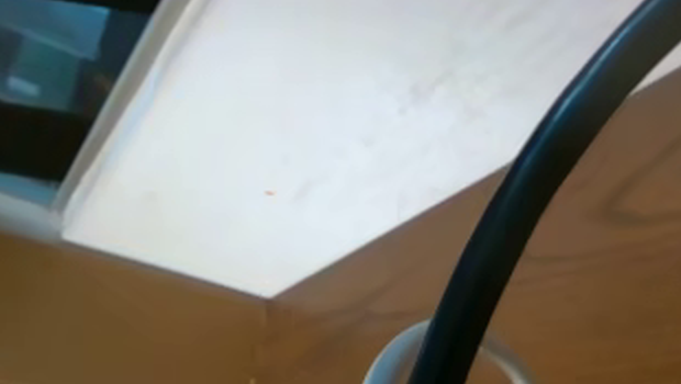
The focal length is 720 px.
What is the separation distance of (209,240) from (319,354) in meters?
0.227

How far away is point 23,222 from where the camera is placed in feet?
3.412

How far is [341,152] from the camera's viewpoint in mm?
780

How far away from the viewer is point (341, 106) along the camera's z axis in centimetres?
70.8

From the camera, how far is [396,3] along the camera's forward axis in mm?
580

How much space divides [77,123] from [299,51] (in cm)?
42.0

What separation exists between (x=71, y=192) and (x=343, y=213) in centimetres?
37.3

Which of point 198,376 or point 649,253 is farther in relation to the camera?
point 198,376

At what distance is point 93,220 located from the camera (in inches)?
39.97

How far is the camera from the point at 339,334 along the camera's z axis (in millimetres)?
960

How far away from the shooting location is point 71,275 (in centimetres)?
105.4

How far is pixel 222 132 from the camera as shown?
78.0 cm

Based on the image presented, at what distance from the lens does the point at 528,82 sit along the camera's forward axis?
641mm

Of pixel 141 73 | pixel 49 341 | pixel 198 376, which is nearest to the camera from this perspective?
pixel 141 73

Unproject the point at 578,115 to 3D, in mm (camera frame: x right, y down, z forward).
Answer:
(26, -8, 78)

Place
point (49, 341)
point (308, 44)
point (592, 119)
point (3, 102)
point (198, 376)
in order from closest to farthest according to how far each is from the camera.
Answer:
point (592, 119)
point (308, 44)
point (3, 102)
point (49, 341)
point (198, 376)

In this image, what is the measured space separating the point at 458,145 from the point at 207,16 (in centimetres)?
28.2

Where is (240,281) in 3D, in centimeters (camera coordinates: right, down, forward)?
(-16.1, 14.7, 115.2)

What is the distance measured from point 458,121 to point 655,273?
0.243 metres

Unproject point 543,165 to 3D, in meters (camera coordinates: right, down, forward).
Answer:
(0.022, -0.003, 0.079)

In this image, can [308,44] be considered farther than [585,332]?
Yes

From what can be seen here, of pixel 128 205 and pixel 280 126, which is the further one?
pixel 128 205

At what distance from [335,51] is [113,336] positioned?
63.0cm
